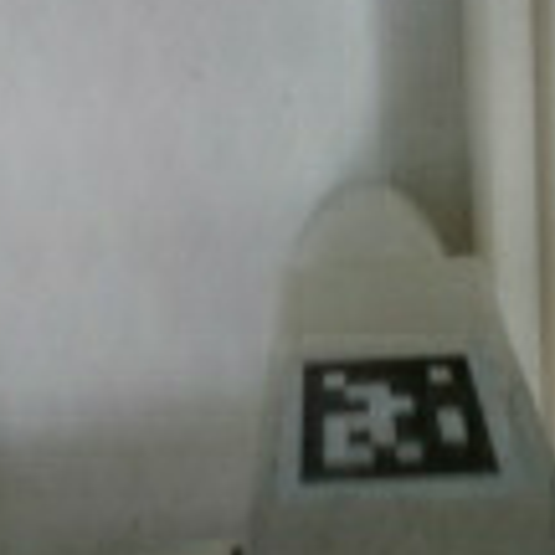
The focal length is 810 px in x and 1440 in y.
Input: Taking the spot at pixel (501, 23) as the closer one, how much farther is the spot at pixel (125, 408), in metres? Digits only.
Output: 0.04
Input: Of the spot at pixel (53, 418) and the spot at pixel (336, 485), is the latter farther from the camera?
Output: Nope
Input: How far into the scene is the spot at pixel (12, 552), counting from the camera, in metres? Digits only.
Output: 0.16
